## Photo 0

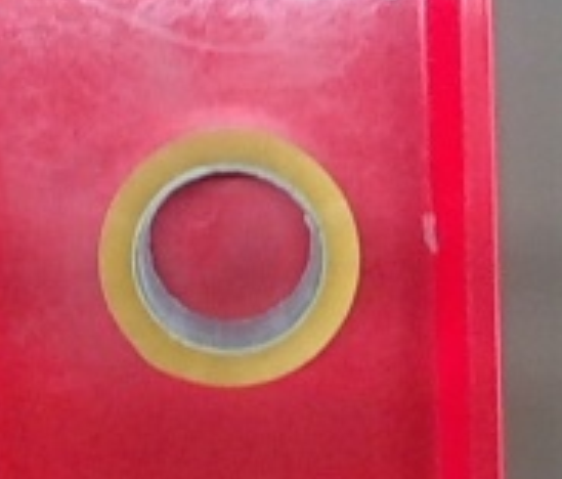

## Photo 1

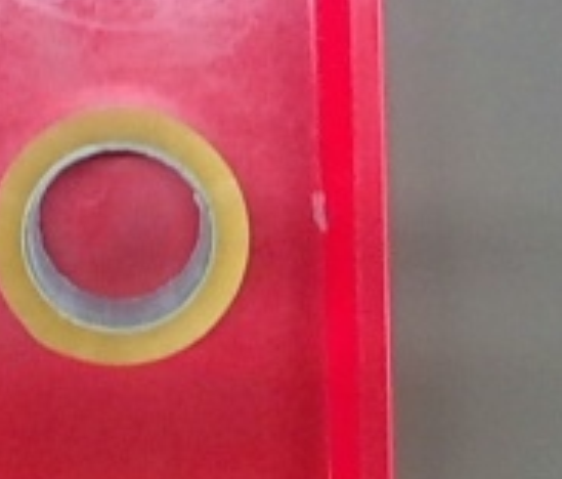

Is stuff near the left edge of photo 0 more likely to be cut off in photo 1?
Yes.
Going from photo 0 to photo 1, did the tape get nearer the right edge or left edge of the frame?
Left edge.
